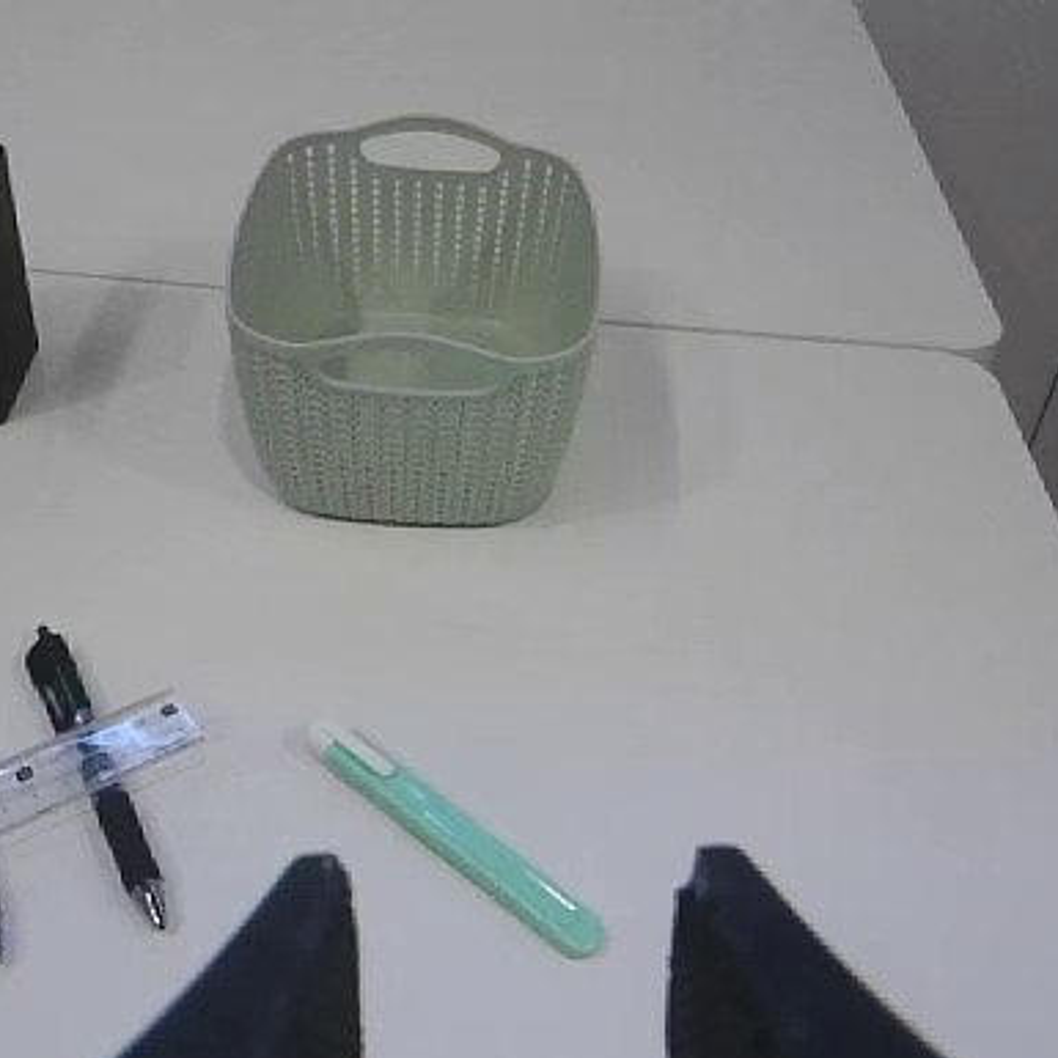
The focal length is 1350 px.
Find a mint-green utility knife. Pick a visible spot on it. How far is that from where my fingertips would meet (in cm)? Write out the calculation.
Where the fingertips would meet: pixel (507, 890), depth ≈ 12.1 cm
Mint-green utility knife: pixel (457, 839), depth ≈ 44.5 cm
Ahead = object depth − fingertip depth = 44.5 − 12.1 = 32.4 cm
Right of the fingertips ≈ -2.0 cm
Down from the fingertips ≈ 5.1 cm
Straight-line distance = √(ahead² + right² + down²) = √(32.4² + (-2.0)² + 5.1²) = 32.9 cm
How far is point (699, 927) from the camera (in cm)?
10.4
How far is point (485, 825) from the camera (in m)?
0.463
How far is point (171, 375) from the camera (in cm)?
65.9
